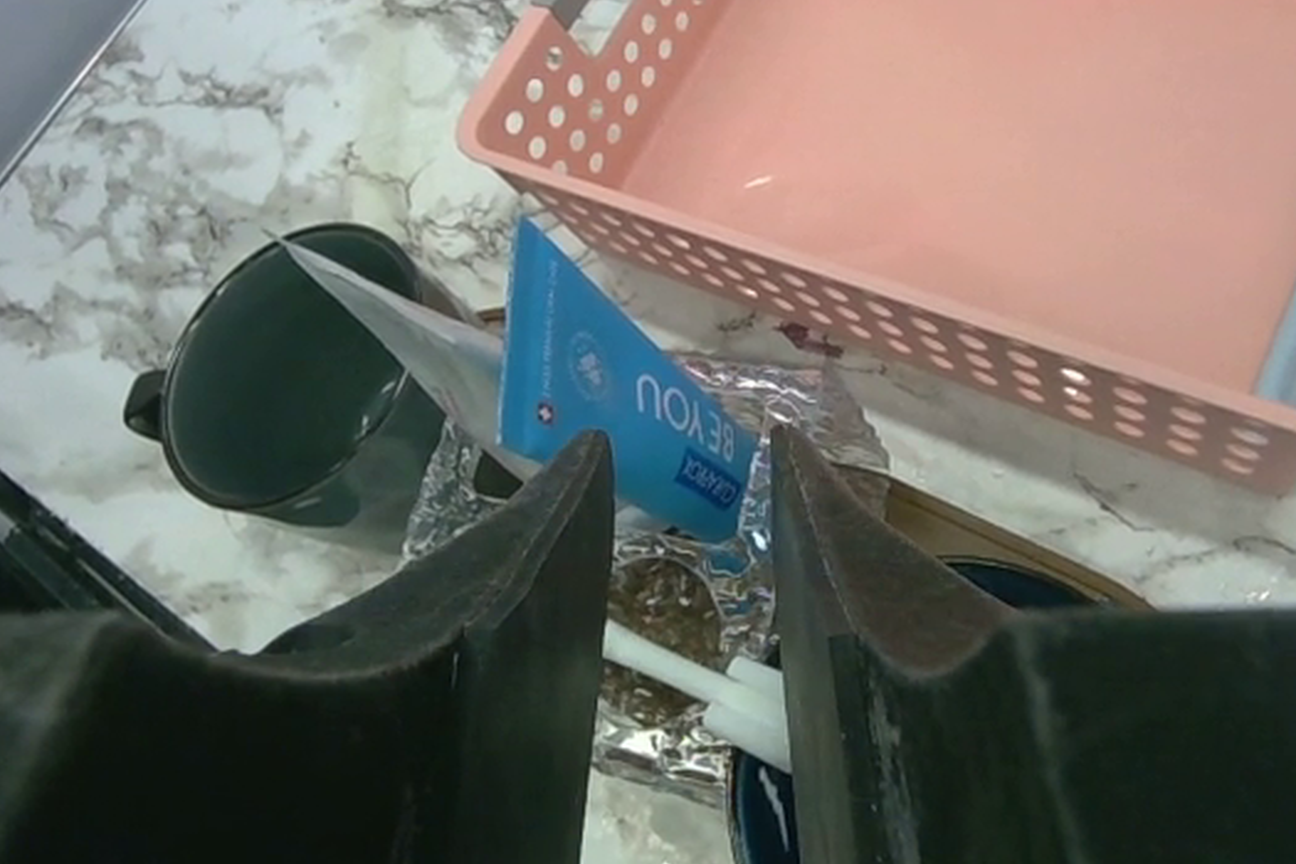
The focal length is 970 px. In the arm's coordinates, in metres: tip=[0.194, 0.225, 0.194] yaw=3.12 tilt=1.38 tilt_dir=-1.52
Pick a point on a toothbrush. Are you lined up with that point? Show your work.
Toothbrush: pixel (1294, 369)
Spot straight below the gripper: (906, 653)
Error right in the image ≈ 0.125 m
Error up in the image ≈ 0.071 m
Image right, in the arm's axes = (cos(yaw), sin(yaw)) = (cos(3.12), sin(3.12)) = (-1.000, 0.022)
Image up, in the arm's axes = (-sin(yaw), cos(yaw)) = (-0.022, -1.000)
Move = error right * image right + error up * image up = 0.125 * (-1.000, 0.022) + 0.071 * (-0.022, -1.000) = (-0.127, -0.068) m
Target = tip + move = (0.194, 0.225) + (-0.127, -0.068) = (0.067, 0.157) m
Length of the move = sqrt((-0.127)^2 + (-0.068)^2) = 0.144 m
Lined up (within 0.02 m)? 0.144 >= 0.02, so no
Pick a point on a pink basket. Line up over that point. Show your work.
Pink basket: pixel (981, 80)
Spot straight below the gripper: (906, 653)
Error right in the image ≈ 0.050 m
Error up in the image ≈ 0.209 m
Image right, in the arm's axes = (cos(yaw), sin(yaw)) = (cos(3.12), sin(3.12)) = (-1.000, 0.022)
Image up, in the arm's axes = (-sin(yaw), cos(yaw)) = (-0.022, -1.000)
Move = error right * image right + error up * image up = 0.050 * (-1.000, 0.022) + 0.209 * (-0.022, -1.000) = (-0.055, -0.208) m
Target = tip + move = (0.194, 0.225) + (-0.055, -0.208) = (0.139, 0.017) m
Length of the move = sqrt((-0.055)^2 + (-0.208)^2) = 0.215 m
Lined up already (within 0.02 m)? 0.215 >= 0.02, so no
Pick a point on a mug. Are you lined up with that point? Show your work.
Mug: pixel (285, 418)
Spot straight below the gripper: (906, 653)
Error right in the image ≈ -0.189 m
Error up in the image ≈ 0.075 m
Image right, in the arm's axes = (cos(yaw), sin(yaw)) = (cos(3.12), sin(3.12)) = (-1.000, 0.022)
Image up, in the arm's axes = (-sin(yaw), cos(yaw)) = (-0.022, -1.000)
Move = error right * image right + error up * image up = -0.189 * (-1.000, 0.022) + 0.075 * (-0.022, -1.000) = (0.187, -0.079) m
Target = tip + move = (0.194, 0.225) + (0.187, -0.079) = (0.381, 0.146) m
Length of the move = sqrt(0.187^2 + (-0.079)^2) = 0.203 m
Lined up (within 0.02 m)? 0.203 >= 0.02, so no
